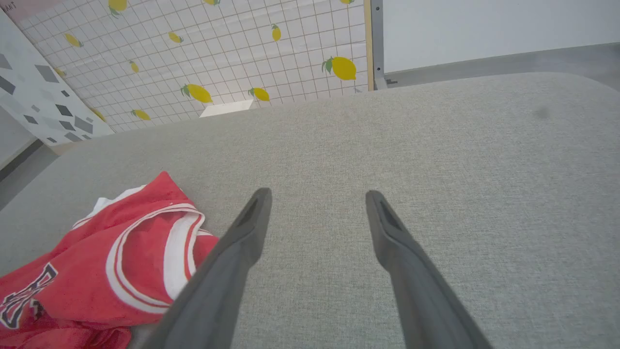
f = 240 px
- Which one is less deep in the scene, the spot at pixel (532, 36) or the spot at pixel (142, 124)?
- the spot at pixel (532, 36)
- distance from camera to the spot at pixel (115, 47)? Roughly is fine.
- 854 mm
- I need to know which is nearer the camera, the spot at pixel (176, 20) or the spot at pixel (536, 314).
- the spot at pixel (536, 314)
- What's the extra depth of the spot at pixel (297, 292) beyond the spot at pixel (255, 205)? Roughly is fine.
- 102 mm
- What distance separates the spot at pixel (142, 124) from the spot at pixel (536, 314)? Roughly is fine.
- 1388 mm
